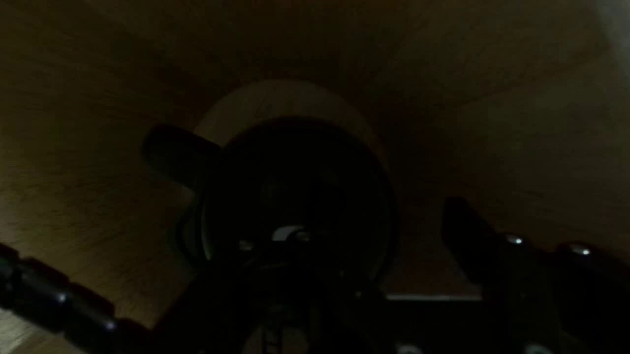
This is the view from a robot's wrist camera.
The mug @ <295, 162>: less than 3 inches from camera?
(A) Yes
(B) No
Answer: (B)
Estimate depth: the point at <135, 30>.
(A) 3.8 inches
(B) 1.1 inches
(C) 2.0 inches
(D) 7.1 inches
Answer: (D)
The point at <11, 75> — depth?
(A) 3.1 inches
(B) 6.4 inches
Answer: (B)
